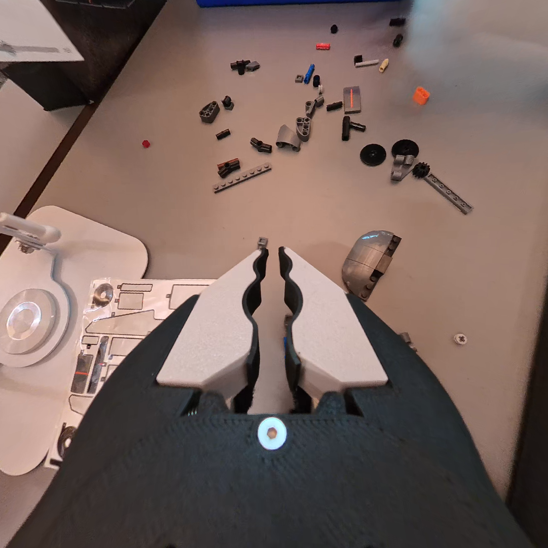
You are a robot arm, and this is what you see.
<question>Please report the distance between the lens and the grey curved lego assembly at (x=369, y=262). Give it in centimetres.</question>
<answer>The grey curved lego assembly at (x=369, y=262) sits about 19.0 centimetres away.</answer>
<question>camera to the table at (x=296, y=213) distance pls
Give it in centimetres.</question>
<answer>Roughly 22.3 centimetres from the viewpoint.</answer>
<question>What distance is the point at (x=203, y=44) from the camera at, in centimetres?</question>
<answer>Close to 29.7 centimetres.</answer>
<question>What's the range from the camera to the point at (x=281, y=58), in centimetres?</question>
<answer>Its depth is about 27.3 centimetres.</answer>
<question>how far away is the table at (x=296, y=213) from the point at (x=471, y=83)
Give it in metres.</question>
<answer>Just about 0.221 metres.</answer>
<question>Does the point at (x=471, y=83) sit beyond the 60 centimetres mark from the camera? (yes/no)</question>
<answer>no</answer>
